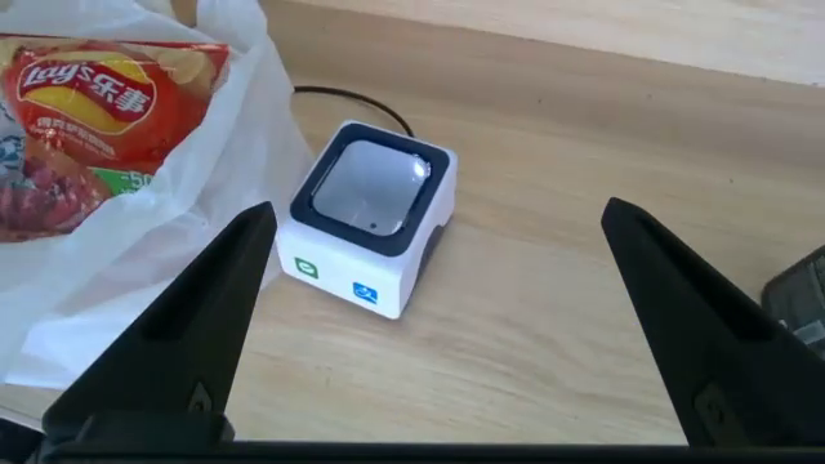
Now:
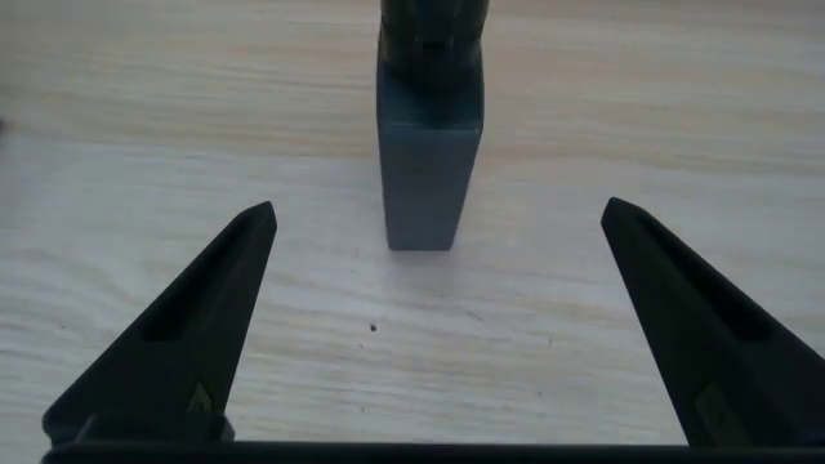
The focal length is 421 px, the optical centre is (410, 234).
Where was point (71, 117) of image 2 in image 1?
[505, 220]
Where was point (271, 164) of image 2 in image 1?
hidden
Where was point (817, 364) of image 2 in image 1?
on the gripper
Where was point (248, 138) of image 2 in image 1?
hidden
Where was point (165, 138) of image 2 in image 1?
[577, 248]
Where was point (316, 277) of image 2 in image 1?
hidden
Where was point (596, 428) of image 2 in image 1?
out of view
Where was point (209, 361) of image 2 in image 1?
on the gripper
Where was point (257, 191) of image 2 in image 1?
hidden
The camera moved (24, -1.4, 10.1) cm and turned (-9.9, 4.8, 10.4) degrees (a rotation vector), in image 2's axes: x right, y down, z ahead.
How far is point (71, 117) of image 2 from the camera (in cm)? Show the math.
Match in image 1: (505, 220)
Lens distortion: small
Corrected for the turn = (505, 220) rotated by (9.9, -4.8, -10.4) degrees = (460, 133)
Disparity in x = 460 - 71 = 389 px
Pixels from centre = 460 - 410 = 50 px
Depth = (focal length * move right - pixels from centre * move ahead) / disparity = (421 * 24 - 50 * 10.1) / 389 = (10104 - 505) / 389 = 9599 / 389 = 24.7 cm
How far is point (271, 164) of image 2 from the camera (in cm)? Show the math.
Match in image 1: hidden, so can't triangulate
Estimated depth ~ 23.4 cm
